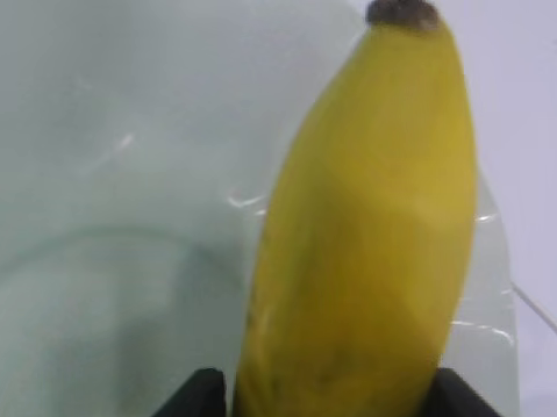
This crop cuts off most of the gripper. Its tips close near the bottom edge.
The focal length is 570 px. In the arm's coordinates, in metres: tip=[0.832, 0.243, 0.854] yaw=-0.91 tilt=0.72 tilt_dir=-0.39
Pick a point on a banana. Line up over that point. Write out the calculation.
Banana: at (355, 290)
Going straight down, the gripper lands at: (326, 410)
Gap right in the image ~ -0.014 m (as if seen from straight overhead; perspective puts the point's pixel right of the landing spot)
Gap up in the image ~ 0.027 m
Image right, in the arm's axes = (cos(yaw), sin(yaw)) = (cos(-0.91), sin(-0.91)) = (0.614, -0.790)
Image up, in the arm's axes = (-sin(yaw), cos(yaw)) = (0.790, 0.614)
Move = gap right * image right + gap up * image up = -0.014 * (0.614, -0.790) + 0.027 * (0.790, 0.614) = (0.013, 0.028) m
New position = tip + move = (0.832, 0.243) + (0.013, 0.028) = (0.845, 0.271) m
Length of the move = sqrt(0.013**2 + 0.028**2) = 0.031 m
Lined up already (within 0.02 m)? 0.031 >= 0.02, so no
